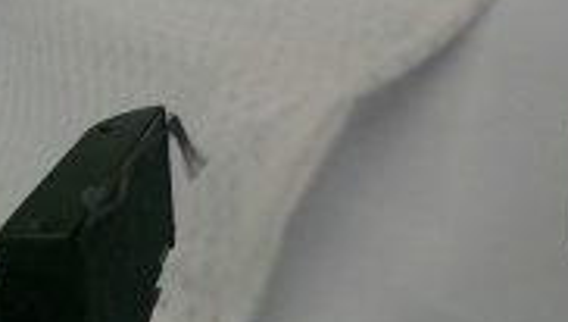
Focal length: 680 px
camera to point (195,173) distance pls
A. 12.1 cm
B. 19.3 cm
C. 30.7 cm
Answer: B
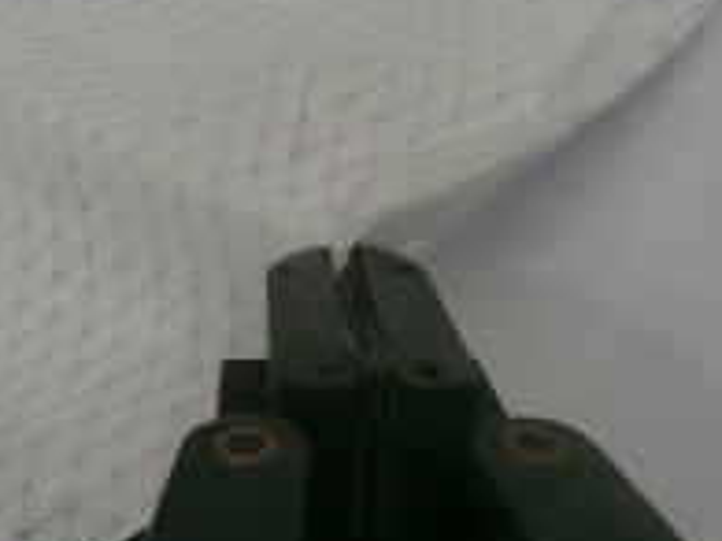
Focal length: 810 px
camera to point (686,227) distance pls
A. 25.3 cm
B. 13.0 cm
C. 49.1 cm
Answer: B
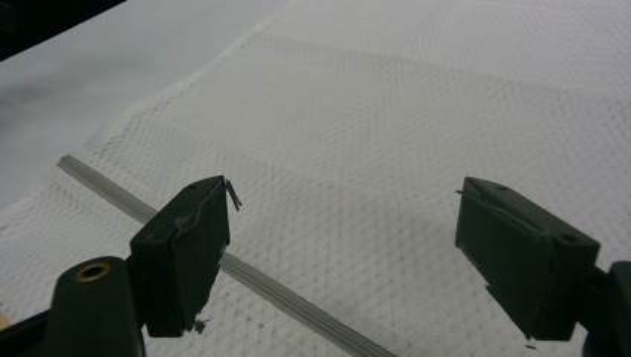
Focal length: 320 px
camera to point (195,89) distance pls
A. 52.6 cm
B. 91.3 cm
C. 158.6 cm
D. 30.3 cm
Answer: D
